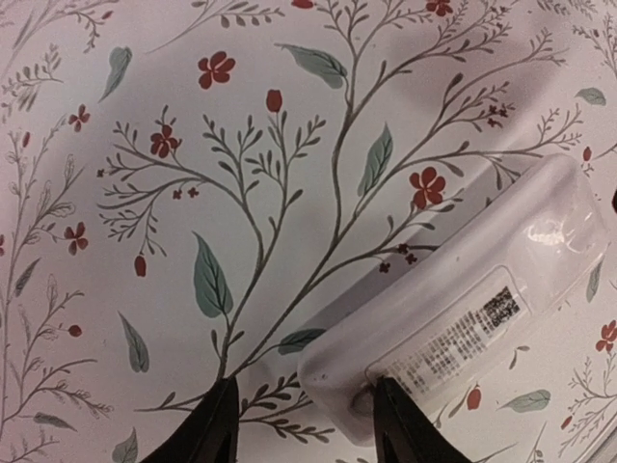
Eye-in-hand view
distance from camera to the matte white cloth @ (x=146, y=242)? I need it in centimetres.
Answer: 11.8 centimetres
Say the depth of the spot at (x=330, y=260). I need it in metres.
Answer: 0.117 metres
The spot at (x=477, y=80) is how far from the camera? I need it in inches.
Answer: 4.6 inches
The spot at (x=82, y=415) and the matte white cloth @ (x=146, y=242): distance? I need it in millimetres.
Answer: 98 millimetres
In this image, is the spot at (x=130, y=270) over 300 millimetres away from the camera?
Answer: no
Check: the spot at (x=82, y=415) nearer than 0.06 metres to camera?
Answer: no
